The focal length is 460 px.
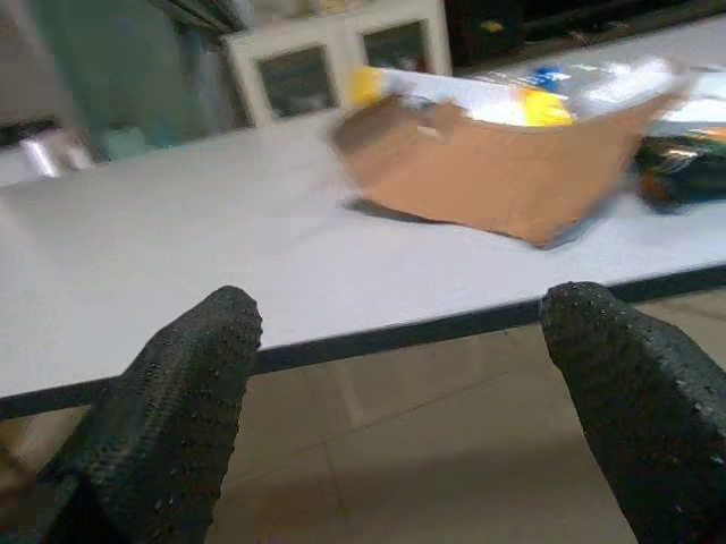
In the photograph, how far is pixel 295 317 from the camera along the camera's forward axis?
0.274 meters

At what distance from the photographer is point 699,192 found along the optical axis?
0.280 m

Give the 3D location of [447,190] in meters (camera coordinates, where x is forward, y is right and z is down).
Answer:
(0.355, 0.063, -0.061)

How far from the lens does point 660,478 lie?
65 mm

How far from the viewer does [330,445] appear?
3.300ft

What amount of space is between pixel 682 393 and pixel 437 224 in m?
0.280

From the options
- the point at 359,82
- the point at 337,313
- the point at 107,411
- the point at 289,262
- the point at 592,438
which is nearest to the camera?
the point at 107,411

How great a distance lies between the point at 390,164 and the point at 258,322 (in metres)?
0.314

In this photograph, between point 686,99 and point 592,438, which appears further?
point 686,99

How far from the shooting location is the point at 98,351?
0.944 feet

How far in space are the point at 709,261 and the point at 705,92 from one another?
20.3 cm

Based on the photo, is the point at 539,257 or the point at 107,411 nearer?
the point at 107,411

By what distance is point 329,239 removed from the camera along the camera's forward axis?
1.157 feet

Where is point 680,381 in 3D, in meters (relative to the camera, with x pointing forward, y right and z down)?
(0.063, 0.043, 0.015)

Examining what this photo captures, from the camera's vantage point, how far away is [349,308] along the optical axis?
271 millimetres

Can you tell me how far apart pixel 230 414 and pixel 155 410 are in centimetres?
2.3

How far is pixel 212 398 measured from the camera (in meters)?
0.075

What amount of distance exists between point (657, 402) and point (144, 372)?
0.247ft

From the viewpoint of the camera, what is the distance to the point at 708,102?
1.135ft

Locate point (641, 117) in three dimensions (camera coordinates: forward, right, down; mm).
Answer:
(302, 183, -101)

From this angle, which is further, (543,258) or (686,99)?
(686,99)

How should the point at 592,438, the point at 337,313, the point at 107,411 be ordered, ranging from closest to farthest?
the point at 107,411, the point at 592,438, the point at 337,313

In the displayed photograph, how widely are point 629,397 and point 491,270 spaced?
0.205 meters
